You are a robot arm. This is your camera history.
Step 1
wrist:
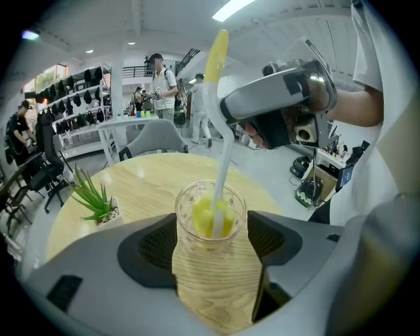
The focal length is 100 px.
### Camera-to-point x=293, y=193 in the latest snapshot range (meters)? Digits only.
1.30

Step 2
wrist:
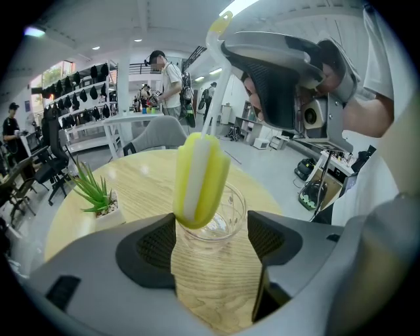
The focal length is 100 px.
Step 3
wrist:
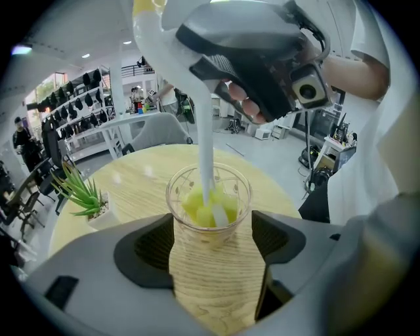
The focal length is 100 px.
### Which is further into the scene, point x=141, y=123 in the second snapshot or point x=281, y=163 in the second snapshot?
point x=141, y=123 in the second snapshot

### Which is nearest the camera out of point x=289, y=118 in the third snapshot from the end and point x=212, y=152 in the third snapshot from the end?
point x=289, y=118 in the third snapshot from the end

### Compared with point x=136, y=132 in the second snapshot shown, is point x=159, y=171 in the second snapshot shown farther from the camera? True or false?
false

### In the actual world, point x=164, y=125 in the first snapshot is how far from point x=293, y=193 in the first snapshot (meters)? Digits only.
2.00

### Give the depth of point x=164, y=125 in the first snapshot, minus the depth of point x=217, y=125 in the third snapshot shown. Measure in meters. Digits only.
-2.38

